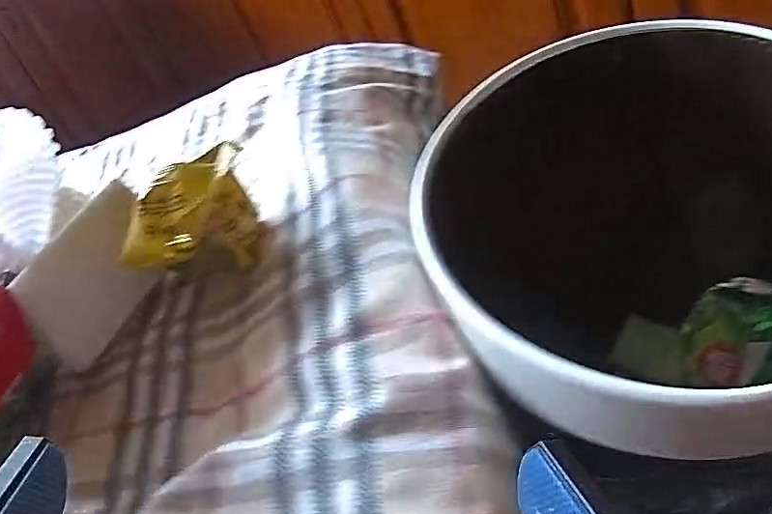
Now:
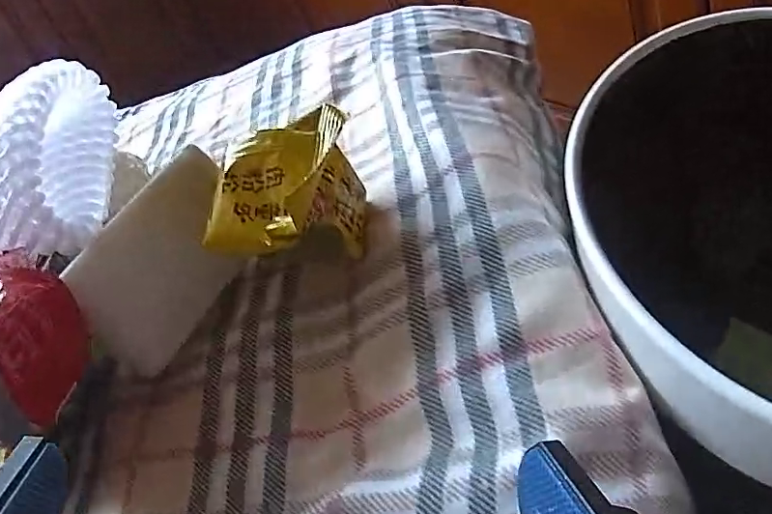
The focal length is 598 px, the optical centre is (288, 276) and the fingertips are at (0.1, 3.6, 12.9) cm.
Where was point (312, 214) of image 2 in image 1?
[205, 232]
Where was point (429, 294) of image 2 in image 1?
[299, 292]
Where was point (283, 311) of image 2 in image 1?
[191, 315]
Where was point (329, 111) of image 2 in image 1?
[229, 146]
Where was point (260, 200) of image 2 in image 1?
[166, 222]
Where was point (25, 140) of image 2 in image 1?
out of view
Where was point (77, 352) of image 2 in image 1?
[22, 349]
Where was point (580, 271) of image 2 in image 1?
[420, 265]
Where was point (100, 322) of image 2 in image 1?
[41, 326]
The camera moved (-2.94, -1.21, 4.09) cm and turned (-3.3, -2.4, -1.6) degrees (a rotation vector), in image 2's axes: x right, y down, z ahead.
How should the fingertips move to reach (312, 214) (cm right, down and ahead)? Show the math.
Match in image 1: (205, 232)
Lens distortion: small
Corrected for the turn = (205, 232) rotated by (3.3, 2.4, 1.6) degrees = (232, 196)
Parallax in x = 232 - 312 = -80 px
Pixels from centre = 232 - 288 = -56 px
Depth = (focal length * move right - pixels from centre * move ahead) / parallax = (598 * (-2.94) - (-56) * 4.09) / (-80) = (-1758.12 - (-229.04)) / (-80) = -1529.08 / (-80) = 19.1 cm
Right of the camera = (x - centre x) * depth / focal length = (312 - 288) * 19.1 / 598 = 0.8 cm
Down from the camera = (y - centre y) * depth / focal length = (214 - 276) * 19.1 / 598 = -2.0 cm
From the fingertips = (right, down, depth) - fingertips = (0.8, -2.0, 19.1) - (0.1, 3.6, 12.9) = (0.7, -5.6, 6.2) cm
If I closed now, would that point be between the fingertips? no
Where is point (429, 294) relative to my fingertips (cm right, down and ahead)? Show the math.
Match in image 1: (299, 292)
Lens distortion: small
Corrected for the turn = (299, 292) rotated by (3.3, 2.4, 1.6) degrees = (324, 258)
Parallax in x = 324 - 429 = -105 px
Pixels from centre = 324 - 288 = 36 px
Depth = (focal length * move right - pixels from centre * move ahead) / parallax = (598 * (-2.94) - 36 * 4.09) / (-105) = (-1758.12 - 147.24) / (-105) = -1905.36 / (-105) = 18.1 cm
Right of the camera = (x - centre x) * depth / focal length = (429 - 288) * 18.1 / 598 = 4.3 cm
Down from the camera = (y - centre y) * depth / focal length = (294 - 276) * 18.1 / 598 = 0.5 cm
From the fingertips = (right, down, depth) - fingertips = (4.3, 0.5, 18.1) - (0.1, 3.6, 12.9) = (4.2, -3.1, 5.2) cm
If I closed now, would that point be between the fingertips? no
